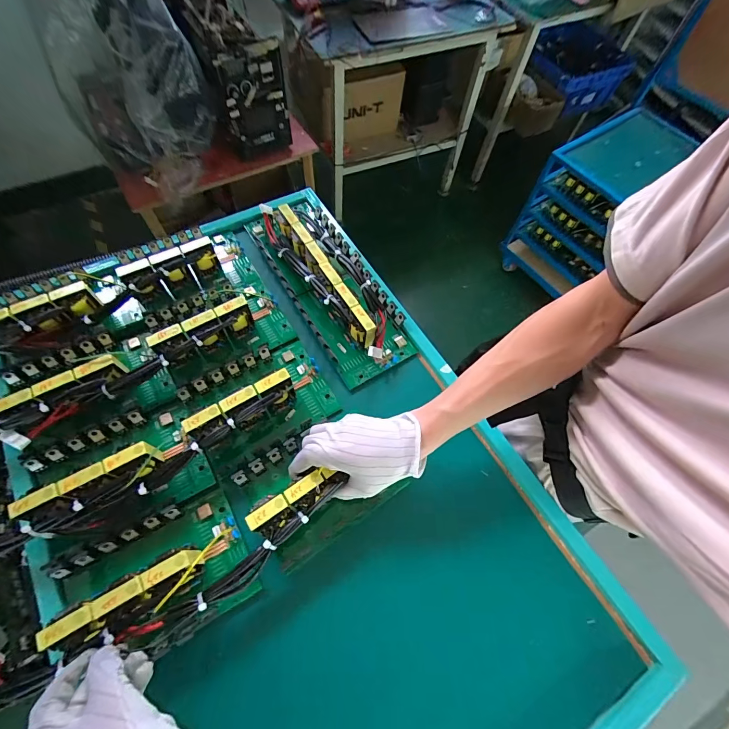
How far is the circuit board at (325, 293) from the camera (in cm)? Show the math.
Edge pixels: (266, 204), (377, 377)
True size ≈ 32.0 cm
Size in the image = √((377 − 266)² + (377 − 204)²) = 206 px
Focal length ≈ 360 px
Distance from the camera = focal length × true size / size in the image = 360 × 32.0 / 206 = 55.9 cm
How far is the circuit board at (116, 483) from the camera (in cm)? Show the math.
Edge pixels: (18, 528), (201, 446)
True size ≈ 23.6 cm
Size in the image = √((201 − 18)² + (528 − 446)²) = 201 px
Distance from the camera = focal length × true size / size in the image = 360 × 23.6 / 201 = 42.3 cm
